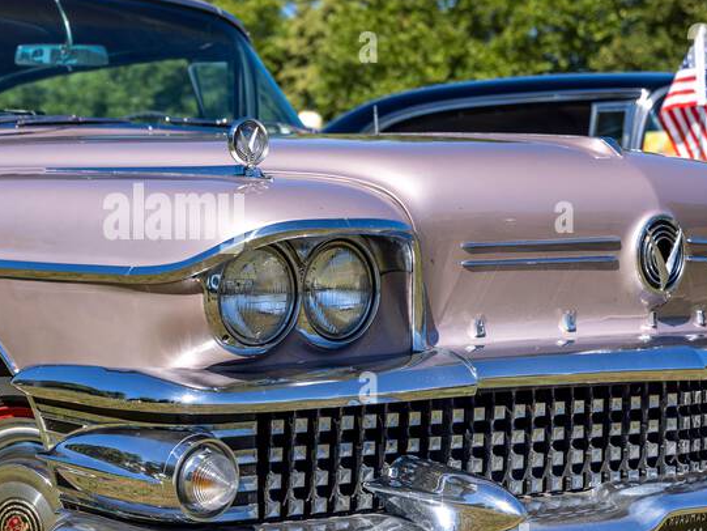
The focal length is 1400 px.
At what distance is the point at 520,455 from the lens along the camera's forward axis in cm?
284

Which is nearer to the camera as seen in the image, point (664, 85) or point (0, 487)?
point (0, 487)

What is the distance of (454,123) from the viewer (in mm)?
7141

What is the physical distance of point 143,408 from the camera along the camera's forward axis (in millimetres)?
2360

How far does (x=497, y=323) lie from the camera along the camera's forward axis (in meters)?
2.86

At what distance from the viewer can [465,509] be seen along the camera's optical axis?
8.27 ft

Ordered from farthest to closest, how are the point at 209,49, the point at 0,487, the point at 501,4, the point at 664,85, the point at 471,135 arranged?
the point at 501,4 → the point at 664,85 → the point at 209,49 → the point at 471,135 → the point at 0,487

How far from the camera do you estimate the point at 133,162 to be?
2898mm

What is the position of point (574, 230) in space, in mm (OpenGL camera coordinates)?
(457, 72, -3021)

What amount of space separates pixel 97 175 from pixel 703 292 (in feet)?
4.67

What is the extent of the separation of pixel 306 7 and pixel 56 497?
44801 millimetres

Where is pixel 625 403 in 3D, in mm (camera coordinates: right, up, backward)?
(559, -287, -3009)

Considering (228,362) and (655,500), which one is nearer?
(228,362)

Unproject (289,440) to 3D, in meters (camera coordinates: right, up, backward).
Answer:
(-0.11, -0.31, -2.50)

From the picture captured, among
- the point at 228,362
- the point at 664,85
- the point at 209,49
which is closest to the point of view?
the point at 228,362

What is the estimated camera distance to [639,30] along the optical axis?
3461cm

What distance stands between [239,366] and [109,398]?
23 cm

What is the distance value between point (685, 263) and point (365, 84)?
90.5 feet

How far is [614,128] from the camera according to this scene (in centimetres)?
677

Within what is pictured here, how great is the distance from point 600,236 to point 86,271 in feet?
3.73

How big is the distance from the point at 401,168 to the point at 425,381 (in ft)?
1.67

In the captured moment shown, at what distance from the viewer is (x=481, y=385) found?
2.66 m

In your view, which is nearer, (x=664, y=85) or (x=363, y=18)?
(x=664, y=85)
